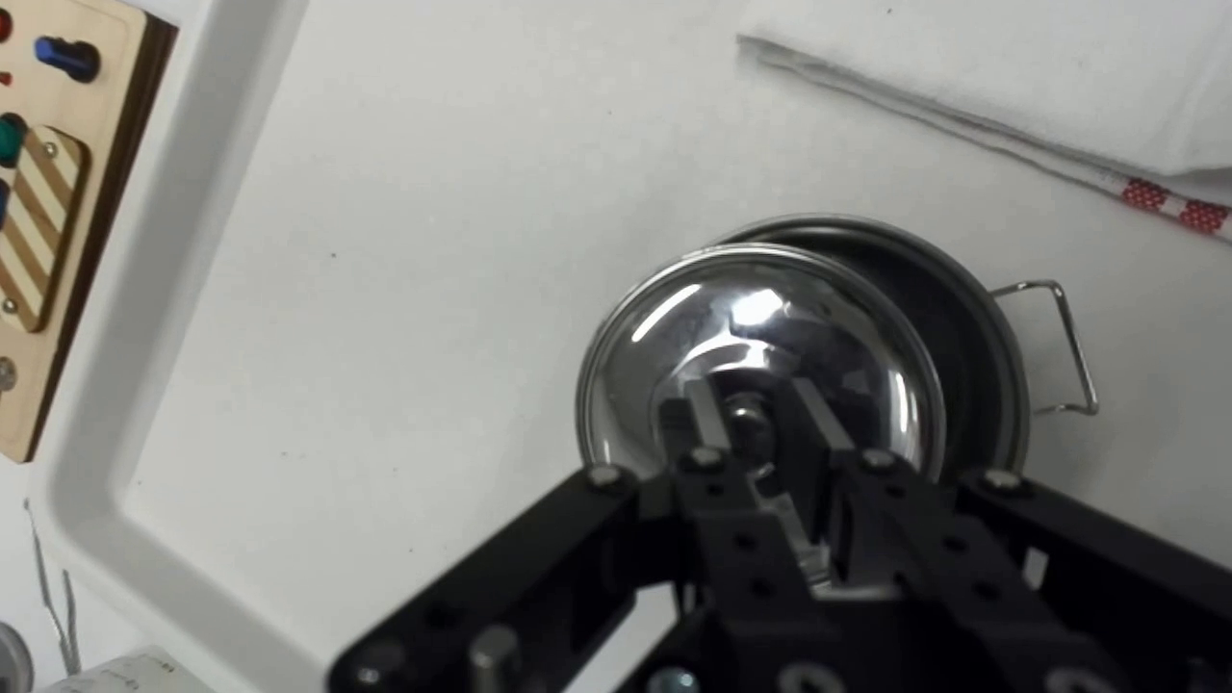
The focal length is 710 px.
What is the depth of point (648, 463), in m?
0.19
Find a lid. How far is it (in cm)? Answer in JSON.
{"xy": [755, 314], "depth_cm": 17.8}
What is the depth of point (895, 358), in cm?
17.1
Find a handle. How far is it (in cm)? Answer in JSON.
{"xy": [1050, 285], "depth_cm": 19.7}
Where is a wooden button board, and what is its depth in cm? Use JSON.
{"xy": [83, 46], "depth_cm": 27.6}
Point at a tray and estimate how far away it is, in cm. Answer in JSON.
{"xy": [485, 152], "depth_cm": 25.2}
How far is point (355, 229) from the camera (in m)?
0.27
